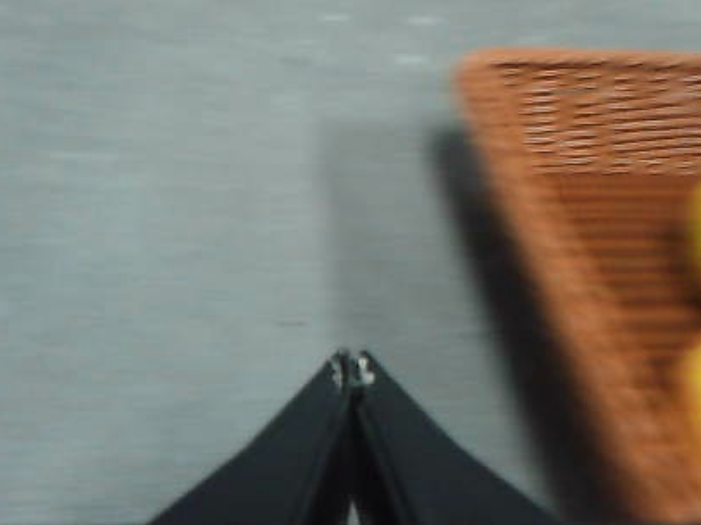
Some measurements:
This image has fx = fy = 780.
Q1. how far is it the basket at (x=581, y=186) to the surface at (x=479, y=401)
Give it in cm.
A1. 15.0 centimeters

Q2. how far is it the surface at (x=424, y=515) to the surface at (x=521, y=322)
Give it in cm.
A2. 23.9 centimeters

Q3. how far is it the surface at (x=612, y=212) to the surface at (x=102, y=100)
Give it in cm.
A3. 27.3 centimeters

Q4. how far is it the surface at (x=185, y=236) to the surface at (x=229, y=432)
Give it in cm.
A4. 10.8 centimeters

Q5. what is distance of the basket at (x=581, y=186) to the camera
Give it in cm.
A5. 38.1 centimeters

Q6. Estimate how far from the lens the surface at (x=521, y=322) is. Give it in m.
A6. 0.313 meters

